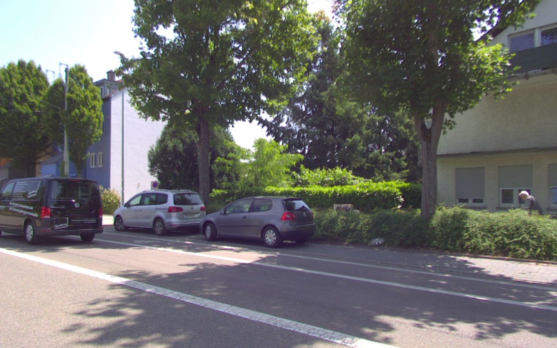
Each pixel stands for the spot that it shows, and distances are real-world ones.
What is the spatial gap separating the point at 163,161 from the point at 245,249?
1417 centimetres

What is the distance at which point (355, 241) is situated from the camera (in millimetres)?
12460

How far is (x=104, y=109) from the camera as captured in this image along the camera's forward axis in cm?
3346

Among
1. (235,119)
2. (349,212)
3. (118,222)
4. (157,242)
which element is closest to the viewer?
(118,222)

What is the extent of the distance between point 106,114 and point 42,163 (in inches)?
294

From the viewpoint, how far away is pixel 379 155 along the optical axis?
36.0 meters

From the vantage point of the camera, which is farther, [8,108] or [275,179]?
[8,108]

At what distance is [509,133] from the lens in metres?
17.8

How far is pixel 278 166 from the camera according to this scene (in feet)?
73.4

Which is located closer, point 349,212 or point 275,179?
point 349,212

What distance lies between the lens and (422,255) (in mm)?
10613

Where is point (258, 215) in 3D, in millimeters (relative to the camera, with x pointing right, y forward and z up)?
(-593, 12153, -1192)

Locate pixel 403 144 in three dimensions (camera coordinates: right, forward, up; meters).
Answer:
(12.74, 42.73, 2.89)

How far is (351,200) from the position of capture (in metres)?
17.6

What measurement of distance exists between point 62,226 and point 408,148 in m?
36.5

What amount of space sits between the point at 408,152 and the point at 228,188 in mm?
23116

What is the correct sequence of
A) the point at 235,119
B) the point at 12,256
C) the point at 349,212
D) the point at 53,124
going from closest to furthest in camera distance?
the point at 12,256
the point at 349,212
the point at 235,119
the point at 53,124

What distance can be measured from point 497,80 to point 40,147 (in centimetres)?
3932

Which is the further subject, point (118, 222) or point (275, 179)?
point (275, 179)

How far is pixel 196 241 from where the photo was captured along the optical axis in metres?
13.7

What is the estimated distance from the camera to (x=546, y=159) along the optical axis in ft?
55.2

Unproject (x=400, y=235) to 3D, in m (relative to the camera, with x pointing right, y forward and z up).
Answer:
(3.41, 11.70, -1.70)

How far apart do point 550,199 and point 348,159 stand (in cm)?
1781
